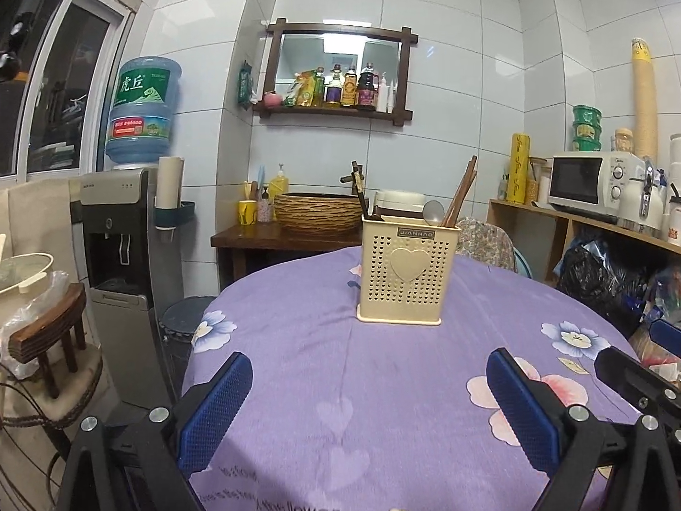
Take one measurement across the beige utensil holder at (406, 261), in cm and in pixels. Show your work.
Actual span ≈ 12.9 cm
Opposite edges: (362, 267), (450, 273)
Span in the image = sqrt((450 - 362)^2 + (273 - 267)^2) = 88 px
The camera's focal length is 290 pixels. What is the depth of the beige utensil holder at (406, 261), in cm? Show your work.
Depth = focal length * actual span / span in the image = 290 * 12.9 / 88 = 42.5 cm
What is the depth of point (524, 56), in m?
1.226
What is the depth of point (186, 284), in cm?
103.6
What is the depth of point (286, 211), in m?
1.022
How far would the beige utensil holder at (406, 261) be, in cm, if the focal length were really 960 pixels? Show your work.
Depth = focal length * actual span / span in the image = 960 * 12.9 / 88 = 140.7 cm
